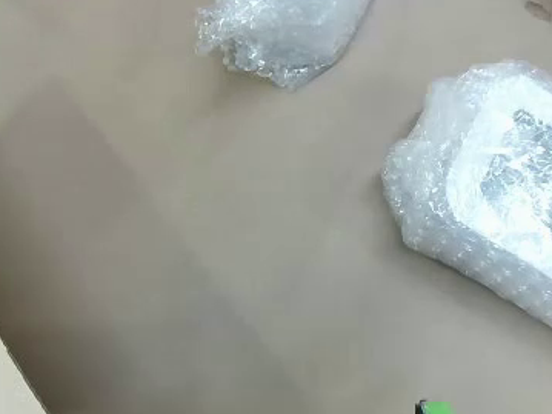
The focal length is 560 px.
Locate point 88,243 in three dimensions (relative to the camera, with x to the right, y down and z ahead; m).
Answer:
(-0.091, 0.017, 0.260)

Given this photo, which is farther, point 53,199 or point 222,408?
point 53,199

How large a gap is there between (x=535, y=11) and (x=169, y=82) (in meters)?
0.197

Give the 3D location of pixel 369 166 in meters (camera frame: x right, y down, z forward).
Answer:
(0.043, -0.019, 0.254)

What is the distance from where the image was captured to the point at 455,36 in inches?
10.45

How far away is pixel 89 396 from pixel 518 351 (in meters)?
0.201

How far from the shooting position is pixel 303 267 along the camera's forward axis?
247 millimetres

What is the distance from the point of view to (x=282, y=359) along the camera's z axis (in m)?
0.239

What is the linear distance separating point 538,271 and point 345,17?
0.441ft

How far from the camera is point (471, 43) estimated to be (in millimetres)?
264

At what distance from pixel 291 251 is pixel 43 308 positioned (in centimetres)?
12.5

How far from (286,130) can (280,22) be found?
0.062 metres

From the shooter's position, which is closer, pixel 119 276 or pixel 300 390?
pixel 300 390

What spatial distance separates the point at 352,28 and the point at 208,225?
0.381ft

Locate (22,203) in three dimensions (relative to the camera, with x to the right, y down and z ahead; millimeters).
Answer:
(-131, -4, 269)

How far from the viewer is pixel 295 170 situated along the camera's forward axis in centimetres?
25.8

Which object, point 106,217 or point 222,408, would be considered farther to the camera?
point 106,217

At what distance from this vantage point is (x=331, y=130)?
0.260 meters

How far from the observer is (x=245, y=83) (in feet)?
0.888

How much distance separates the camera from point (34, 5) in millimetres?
299

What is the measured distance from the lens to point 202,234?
25.5 cm
